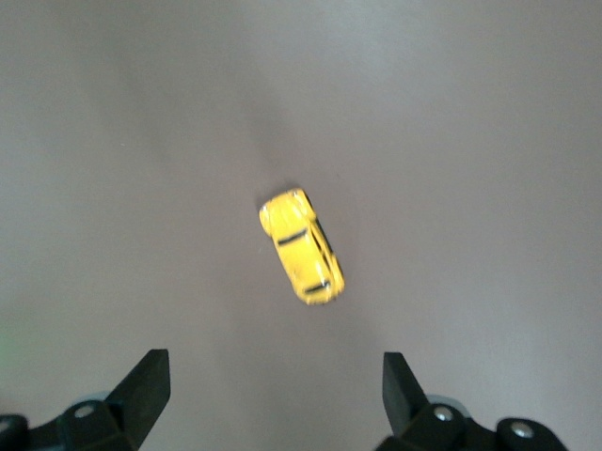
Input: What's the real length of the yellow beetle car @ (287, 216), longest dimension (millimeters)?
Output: 103
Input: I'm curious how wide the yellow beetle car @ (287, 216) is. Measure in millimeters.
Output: 43
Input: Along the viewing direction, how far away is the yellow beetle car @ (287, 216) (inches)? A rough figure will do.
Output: 12
